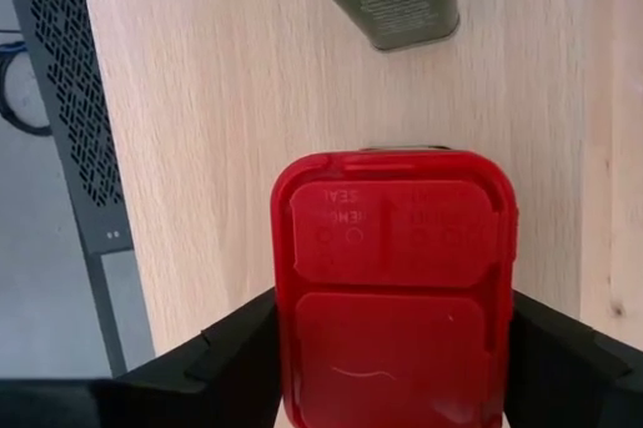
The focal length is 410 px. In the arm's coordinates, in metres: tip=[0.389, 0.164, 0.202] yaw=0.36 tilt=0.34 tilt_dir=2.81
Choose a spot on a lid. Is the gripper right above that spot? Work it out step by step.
Lid: pixel (289, 337)
Where the gripper would land: (390, 299)
Gap right in the image ≈ -0.016 m
Gap up in the image ≈ 0.000 m
Image right, in the arm's axes = (cos(yaw), sin(yaw)) = (cos(0.36), sin(0.36)) = (0.936, 0.352)
Image up, in the arm's axes = (-sin(yaw), cos(yaw)) = (-0.352, 0.936)
Move = gap right · image right + gap up · image up = -0.016 · (0.936, 0.352) + 0.000 · (-0.352, 0.936) = (-0.015, -0.006) m
Target = tip + move = (0.389, 0.164) + (-0.015, -0.006) = (0.374, 0.158) m
Length of the move = √((-0.015)² + (-0.006)²) = 0.016 m
Lined up (within 0.02 m)? 0.016 < 0.02, so yes
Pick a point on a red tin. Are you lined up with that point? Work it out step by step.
Red tin: pixel (393, 300)
Where the gripper would land: (390, 299)
Gap right in the image ≈ 0.006 m
Gap up in the image ≈ 0.010 m
Image right, in the arm's axes = (cos(yaw), sin(yaw)) = (cos(0.36), sin(0.36)) = (0.936, 0.352)
Image up, in the arm's axes = (-sin(yaw), cos(yaw)) = (-0.352, 0.936)
Move = gap right · image right + gap up · image up = 0.006 · (0.936, 0.352) + 0.010 · (-0.352, 0.936) = (0.002, 0.011) m
Target = tip + move = (0.389, 0.164) + (0.002, 0.011) = (0.391, 0.175) m
Length of the move = √(0.002² + 0.011²) = 0.011 m
Lined up (within 0.02 m)? 0.011 < 0.02, so yes
